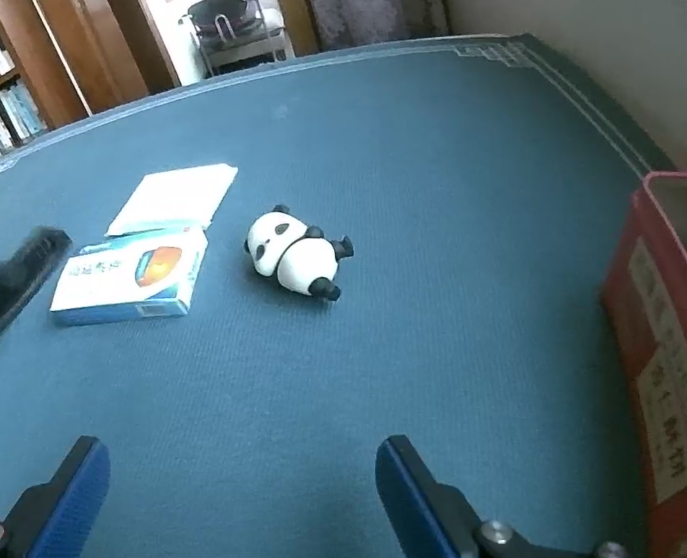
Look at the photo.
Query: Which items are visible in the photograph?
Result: The photograph shows a panda figurine, a blue and white box, a white rectangular item, a red container with a label, a black object at the left edge, a chair, a bookshelf with books, and the gripper's jaws on and around a blue-green surface.
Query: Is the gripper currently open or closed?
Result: The gripper is open, with its two jaws spread apart.
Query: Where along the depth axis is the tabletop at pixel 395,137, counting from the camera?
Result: 297 mm
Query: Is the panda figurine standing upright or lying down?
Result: The panda figurine is lying down.
